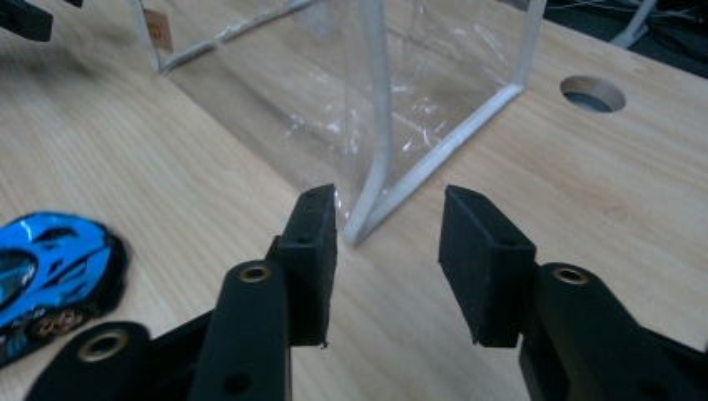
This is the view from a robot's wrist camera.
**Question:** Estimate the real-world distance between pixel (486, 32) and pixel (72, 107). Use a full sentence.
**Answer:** As the crow flies, pixel (486, 32) to pixel (72, 107) is 14.6 inches.

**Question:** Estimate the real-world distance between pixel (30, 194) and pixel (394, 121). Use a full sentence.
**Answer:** As the crow flies, pixel (30, 194) to pixel (394, 121) is 9.9 inches.

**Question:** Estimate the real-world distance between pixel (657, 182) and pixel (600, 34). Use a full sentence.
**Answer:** As the crow flies, pixel (657, 182) to pixel (600, 34) is 64.9 inches.

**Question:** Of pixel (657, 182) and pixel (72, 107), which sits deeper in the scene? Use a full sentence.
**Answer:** Between pixel (72, 107) and pixel (657, 182), the one that lies farther from the camera is pixel (72, 107).

